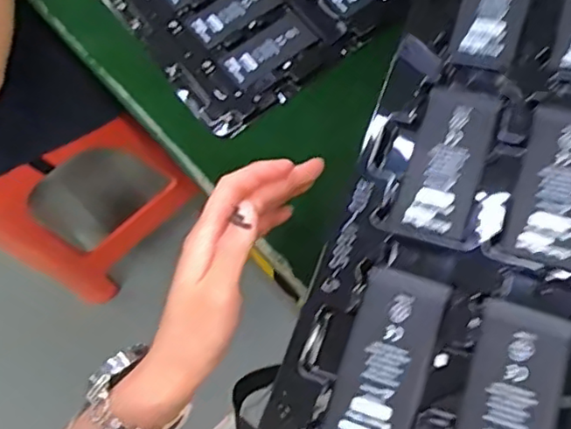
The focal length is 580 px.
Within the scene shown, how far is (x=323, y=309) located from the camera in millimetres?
310

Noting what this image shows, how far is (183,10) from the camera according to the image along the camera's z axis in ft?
1.960

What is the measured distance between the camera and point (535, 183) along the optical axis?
28.2cm

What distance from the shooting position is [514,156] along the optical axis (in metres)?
0.292

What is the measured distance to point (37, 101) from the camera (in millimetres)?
743

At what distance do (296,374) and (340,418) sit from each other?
30 millimetres

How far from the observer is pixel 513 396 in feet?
0.867

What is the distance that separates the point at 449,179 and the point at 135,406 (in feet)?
0.788

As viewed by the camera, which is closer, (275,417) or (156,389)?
(275,417)

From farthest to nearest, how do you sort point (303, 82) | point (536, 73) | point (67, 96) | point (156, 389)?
point (67, 96) > point (303, 82) > point (156, 389) > point (536, 73)

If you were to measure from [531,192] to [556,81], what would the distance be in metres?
0.064

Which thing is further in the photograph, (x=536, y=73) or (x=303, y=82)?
(x=303, y=82)

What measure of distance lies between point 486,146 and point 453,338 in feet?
0.336

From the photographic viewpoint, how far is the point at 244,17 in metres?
0.585

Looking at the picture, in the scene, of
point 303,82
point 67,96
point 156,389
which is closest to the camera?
point 156,389

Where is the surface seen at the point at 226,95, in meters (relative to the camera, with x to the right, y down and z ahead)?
(-0.049, -0.110, 0.556)

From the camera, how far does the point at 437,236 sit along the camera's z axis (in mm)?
299

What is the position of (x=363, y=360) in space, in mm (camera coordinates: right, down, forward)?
(41, 72, 299)

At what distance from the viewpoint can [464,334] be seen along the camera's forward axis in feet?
0.910

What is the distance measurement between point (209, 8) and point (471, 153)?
38.1cm

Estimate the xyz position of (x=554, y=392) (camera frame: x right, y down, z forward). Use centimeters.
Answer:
(12.3, 8.3, 25.6)

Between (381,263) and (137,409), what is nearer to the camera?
(381,263)

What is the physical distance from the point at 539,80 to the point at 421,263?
12.1 cm
